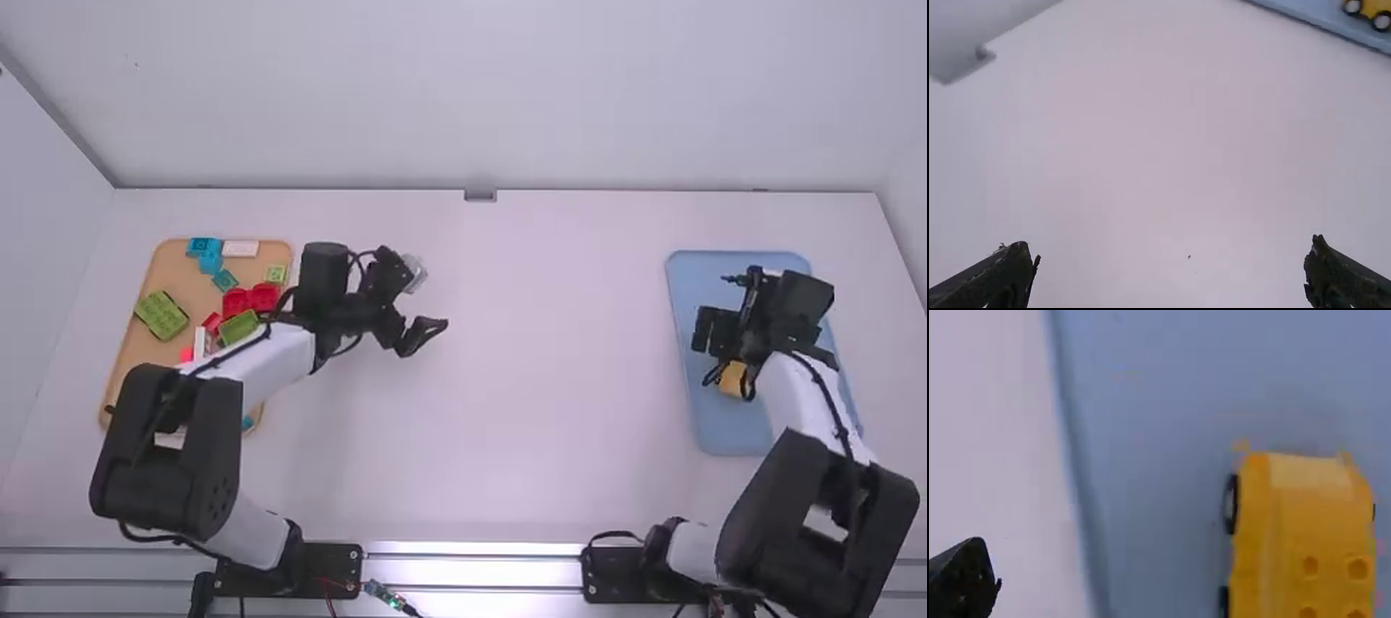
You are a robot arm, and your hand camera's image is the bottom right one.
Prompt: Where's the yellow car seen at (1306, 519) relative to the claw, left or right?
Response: right

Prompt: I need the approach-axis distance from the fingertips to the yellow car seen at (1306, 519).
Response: about 0.040 metres

